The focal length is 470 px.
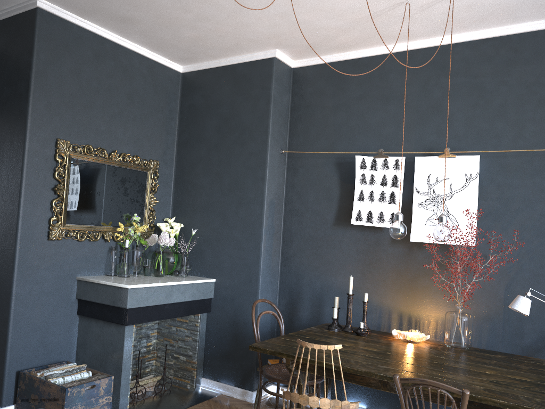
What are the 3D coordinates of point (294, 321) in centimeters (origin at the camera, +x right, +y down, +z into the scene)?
(19, 96, 415)

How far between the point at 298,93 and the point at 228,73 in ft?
2.24

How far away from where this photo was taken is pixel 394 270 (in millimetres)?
3709

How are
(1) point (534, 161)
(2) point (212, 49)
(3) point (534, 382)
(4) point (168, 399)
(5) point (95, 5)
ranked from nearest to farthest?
(3) point (534, 382) < (1) point (534, 161) < (5) point (95, 5) < (4) point (168, 399) < (2) point (212, 49)

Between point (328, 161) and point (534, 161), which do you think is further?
point (328, 161)

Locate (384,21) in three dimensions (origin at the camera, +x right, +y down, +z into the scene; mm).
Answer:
(807, -1381, 3415)

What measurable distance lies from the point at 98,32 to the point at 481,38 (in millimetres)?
2989

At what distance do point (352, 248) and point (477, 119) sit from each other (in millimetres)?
1364

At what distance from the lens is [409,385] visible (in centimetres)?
236

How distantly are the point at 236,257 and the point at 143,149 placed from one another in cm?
130

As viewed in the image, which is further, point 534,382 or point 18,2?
point 18,2

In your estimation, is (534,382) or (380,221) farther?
(380,221)

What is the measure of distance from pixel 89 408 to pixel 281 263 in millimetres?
1907

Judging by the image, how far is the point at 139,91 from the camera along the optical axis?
4.25 m

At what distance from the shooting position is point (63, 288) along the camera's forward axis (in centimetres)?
367

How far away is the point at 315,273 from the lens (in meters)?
4.07

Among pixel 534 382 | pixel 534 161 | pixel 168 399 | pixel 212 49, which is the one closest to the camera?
pixel 534 382

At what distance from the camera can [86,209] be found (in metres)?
3.80

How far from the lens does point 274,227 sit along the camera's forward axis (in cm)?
419

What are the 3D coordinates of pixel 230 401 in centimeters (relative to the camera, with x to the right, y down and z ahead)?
(-35, 158, 393)

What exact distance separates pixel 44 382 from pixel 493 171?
3.44 metres

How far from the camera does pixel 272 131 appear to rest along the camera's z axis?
13.5ft

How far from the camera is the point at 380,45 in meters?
3.84
